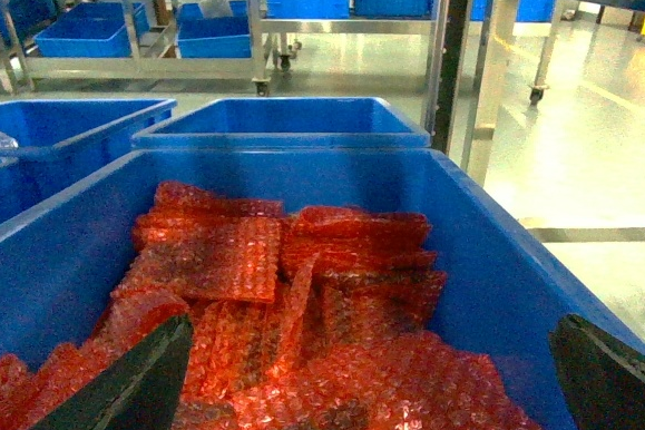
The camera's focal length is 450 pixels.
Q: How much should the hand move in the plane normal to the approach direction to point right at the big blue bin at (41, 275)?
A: 20.8 centimeters to the left, 11.3 centimeters down
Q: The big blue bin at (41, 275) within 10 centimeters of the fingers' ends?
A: Nope
